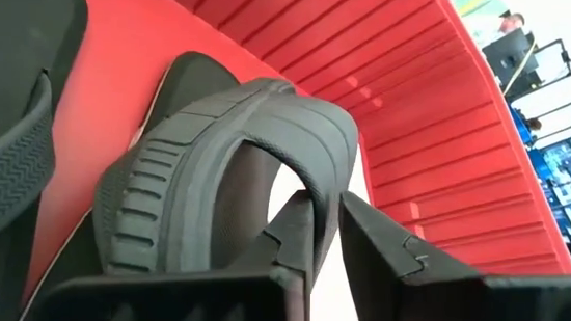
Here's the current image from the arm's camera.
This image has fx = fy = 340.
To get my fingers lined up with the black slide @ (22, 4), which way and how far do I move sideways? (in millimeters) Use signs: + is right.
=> -178
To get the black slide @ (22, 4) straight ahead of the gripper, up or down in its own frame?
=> up
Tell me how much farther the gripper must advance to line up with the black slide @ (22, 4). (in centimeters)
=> 12.3
